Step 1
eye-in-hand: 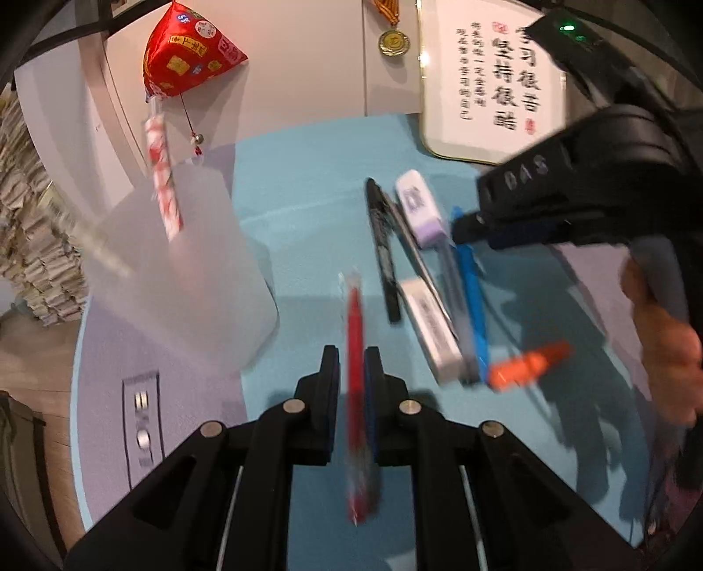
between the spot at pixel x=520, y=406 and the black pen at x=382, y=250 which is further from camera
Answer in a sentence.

Comparing the black pen at x=382, y=250 and the spot at pixel x=520, y=406, the more distant object is the black pen at x=382, y=250.

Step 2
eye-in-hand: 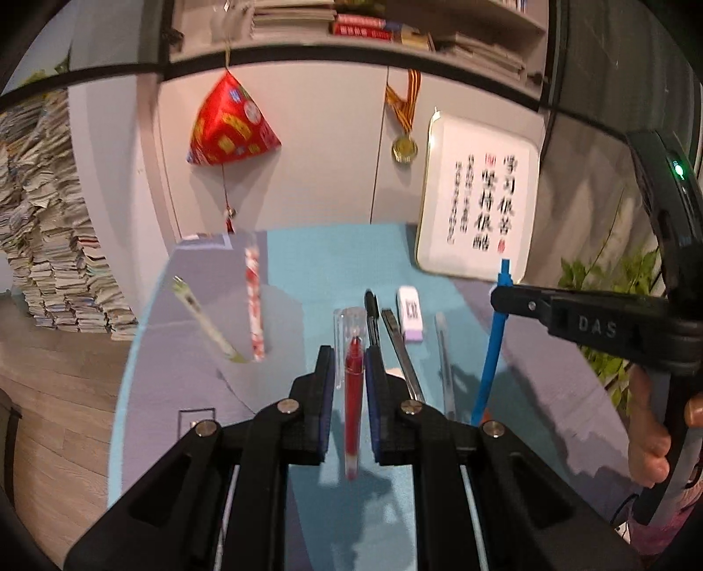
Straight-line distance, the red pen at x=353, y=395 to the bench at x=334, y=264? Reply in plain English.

Straight-line distance, the red pen at x=353, y=395 to the bench at x=334, y=264: 27.6 centimetres.

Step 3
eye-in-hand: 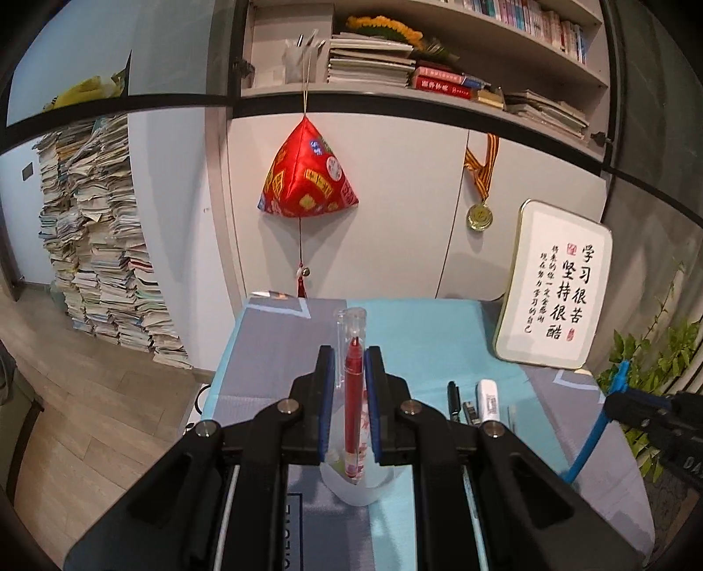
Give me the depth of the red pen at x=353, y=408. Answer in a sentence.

Looking through the camera, the red pen at x=353, y=408 is about 12.7 centimetres away.

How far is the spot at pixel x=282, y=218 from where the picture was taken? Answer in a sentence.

In camera coordinates, the spot at pixel x=282, y=218 has a depth of 58.8 centimetres.

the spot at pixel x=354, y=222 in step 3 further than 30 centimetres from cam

Yes

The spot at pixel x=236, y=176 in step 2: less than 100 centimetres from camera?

Yes

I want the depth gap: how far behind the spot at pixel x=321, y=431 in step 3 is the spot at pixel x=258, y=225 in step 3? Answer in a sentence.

The spot at pixel x=258, y=225 in step 3 sits deeper in the scene than the spot at pixel x=321, y=431 in step 3, by 52.5 centimetres.

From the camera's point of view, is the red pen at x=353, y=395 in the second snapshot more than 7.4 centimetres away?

Yes

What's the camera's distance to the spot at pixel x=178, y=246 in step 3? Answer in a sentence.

The estimated depth of the spot at pixel x=178, y=246 in step 3 from the camera is 54.9 centimetres.

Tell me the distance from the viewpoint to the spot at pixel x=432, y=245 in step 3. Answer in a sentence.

Looking through the camera, the spot at pixel x=432, y=245 in step 3 is about 62.9 centimetres away.

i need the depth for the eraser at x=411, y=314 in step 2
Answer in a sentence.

The eraser at x=411, y=314 in step 2 sits 30.2 centimetres from the camera.

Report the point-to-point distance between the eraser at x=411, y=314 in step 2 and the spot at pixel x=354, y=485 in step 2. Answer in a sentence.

From the eraser at x=411, y=314 in step 2 to the spot at pixel x=354, y=485 in step 2 it is 19.2 centimetres.

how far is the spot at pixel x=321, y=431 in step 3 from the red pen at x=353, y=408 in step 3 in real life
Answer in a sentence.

The 3D distance between the red pen at x=353, y=408 in step 3 and the spot at pixel x=321, y=431 in step 3 comes to 6.0 centimetres.

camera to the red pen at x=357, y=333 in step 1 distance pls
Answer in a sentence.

The red pen at x=357, y=333 in step 1 is at a depth of 15.1 centimetres.

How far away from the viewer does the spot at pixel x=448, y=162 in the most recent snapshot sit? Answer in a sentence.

The camera's distance to the spot at pixel x=448, y=162 in the most recent snapshot comes out to 51.6 centimetres.

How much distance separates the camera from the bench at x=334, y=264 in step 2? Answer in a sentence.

The depth of the bench at x=334, y=264 in step 2 is 38.7 centimetres.

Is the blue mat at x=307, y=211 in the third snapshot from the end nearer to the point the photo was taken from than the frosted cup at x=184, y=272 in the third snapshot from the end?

No

